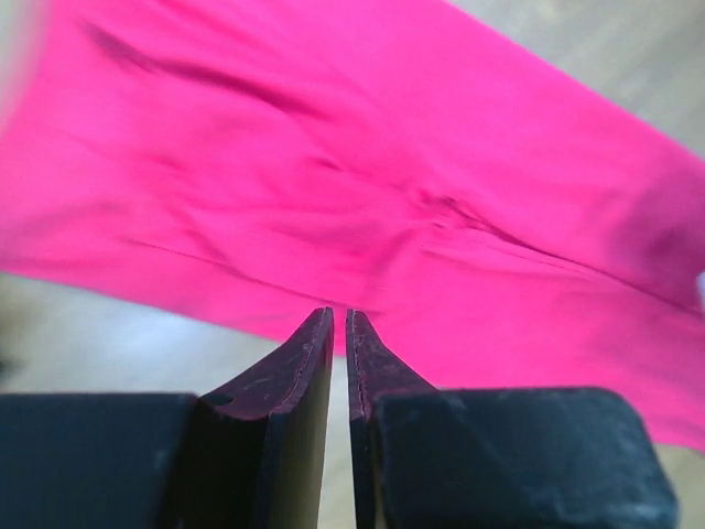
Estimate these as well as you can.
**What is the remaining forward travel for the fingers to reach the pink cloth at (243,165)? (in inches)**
4.4 in more.

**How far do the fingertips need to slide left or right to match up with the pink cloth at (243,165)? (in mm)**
Roughly 55 mm to the left for the pink cloth at (243,165).

